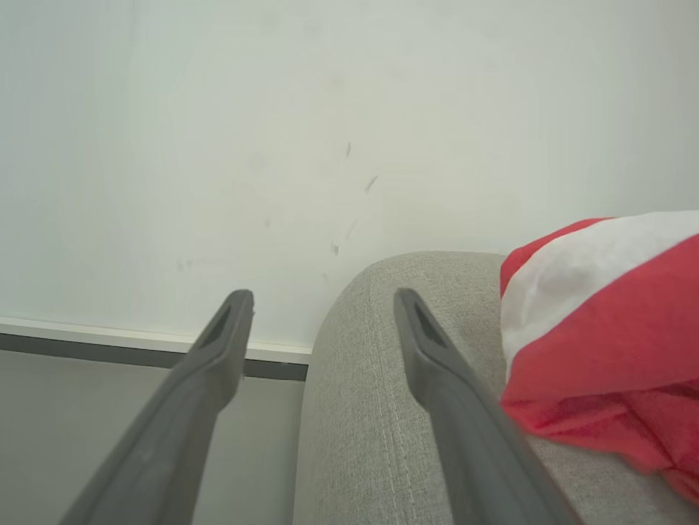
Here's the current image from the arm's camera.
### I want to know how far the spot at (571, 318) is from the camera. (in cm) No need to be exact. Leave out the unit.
13

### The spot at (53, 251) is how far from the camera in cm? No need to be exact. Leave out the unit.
46

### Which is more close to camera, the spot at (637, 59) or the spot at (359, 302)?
spot at (359, 302)

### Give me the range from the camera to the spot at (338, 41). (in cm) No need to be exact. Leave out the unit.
36

